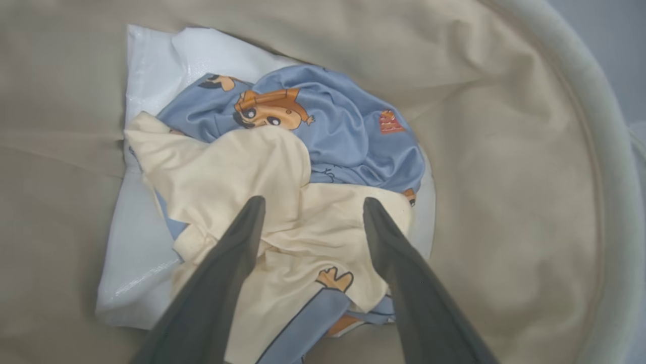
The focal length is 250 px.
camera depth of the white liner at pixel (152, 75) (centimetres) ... 18
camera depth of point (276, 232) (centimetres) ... 16
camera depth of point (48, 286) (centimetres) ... 14
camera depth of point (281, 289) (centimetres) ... 16
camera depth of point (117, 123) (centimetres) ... 19
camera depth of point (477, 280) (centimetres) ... 14
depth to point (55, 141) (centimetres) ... 15
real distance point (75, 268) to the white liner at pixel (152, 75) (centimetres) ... 14
